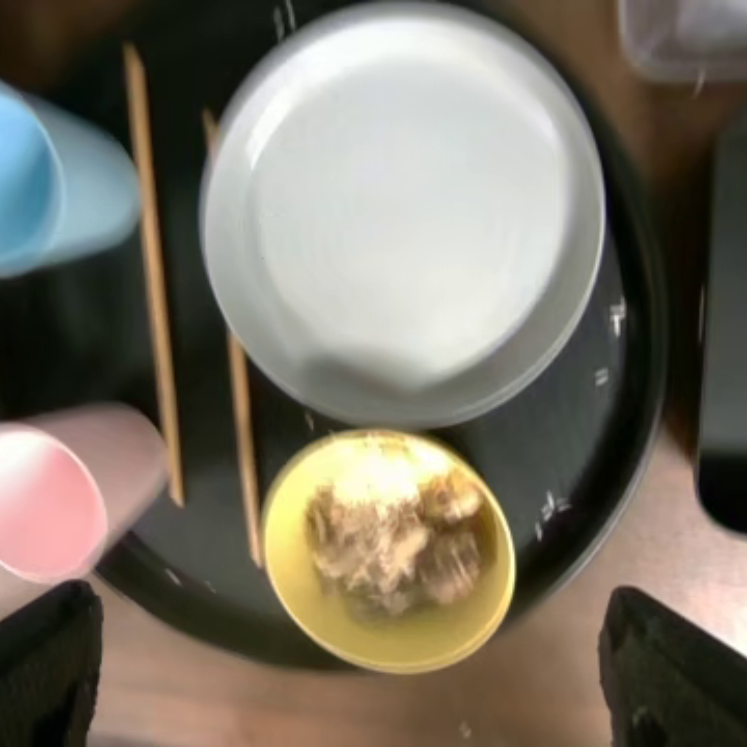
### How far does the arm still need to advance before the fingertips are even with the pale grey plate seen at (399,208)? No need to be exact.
26 cm

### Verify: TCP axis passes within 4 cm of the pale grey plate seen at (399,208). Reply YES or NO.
YES

